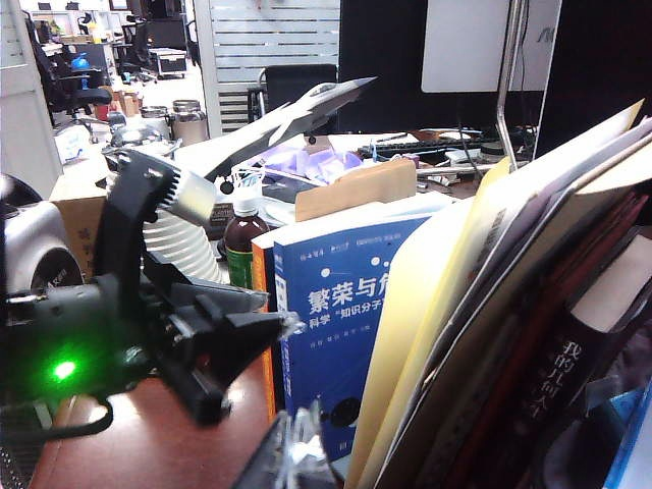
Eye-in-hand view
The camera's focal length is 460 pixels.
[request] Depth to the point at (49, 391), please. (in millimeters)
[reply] 210 mm
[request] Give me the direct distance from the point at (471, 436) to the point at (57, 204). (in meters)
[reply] 0.833 m
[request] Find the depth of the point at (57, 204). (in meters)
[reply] 0.857 m
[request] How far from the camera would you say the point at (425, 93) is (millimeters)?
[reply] 1058 mm
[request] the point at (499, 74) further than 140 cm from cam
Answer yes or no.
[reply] no
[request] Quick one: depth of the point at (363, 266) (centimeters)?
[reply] 35.3 cm
